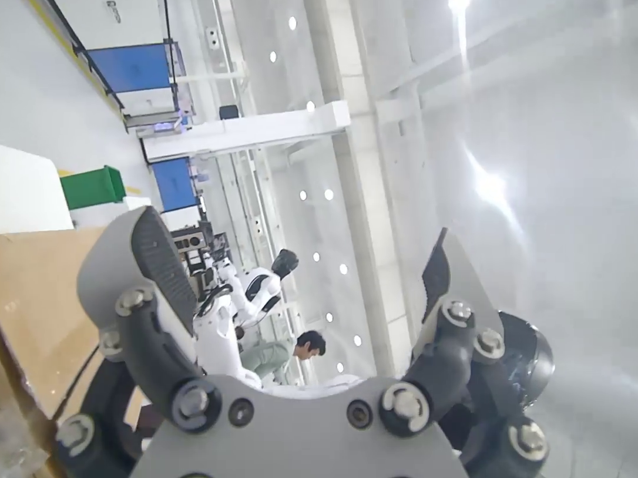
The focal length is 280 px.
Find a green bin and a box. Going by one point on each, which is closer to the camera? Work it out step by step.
Green bin: pixel (100, 186), depth: about 174.6 cm
Box: pixel (6, 332), depth: about 15.8 cm
Depths: 15.8 < 174.6
Answer: box
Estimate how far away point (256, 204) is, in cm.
733.6
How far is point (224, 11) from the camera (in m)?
6.10
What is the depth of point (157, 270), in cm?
8.9
